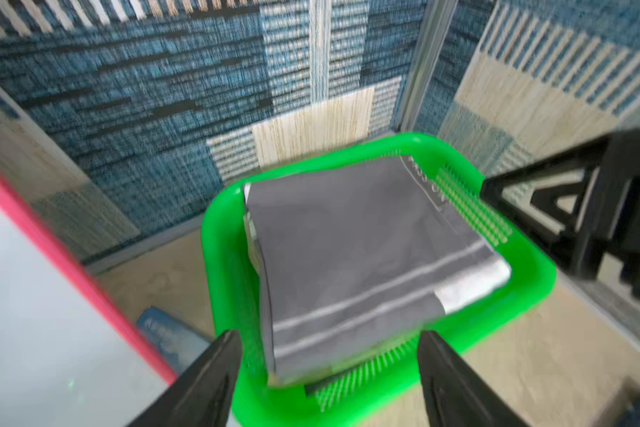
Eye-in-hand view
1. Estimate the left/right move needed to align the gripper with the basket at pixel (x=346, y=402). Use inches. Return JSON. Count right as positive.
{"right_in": 0.5}
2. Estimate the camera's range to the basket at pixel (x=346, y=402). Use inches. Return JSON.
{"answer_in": 7.9}
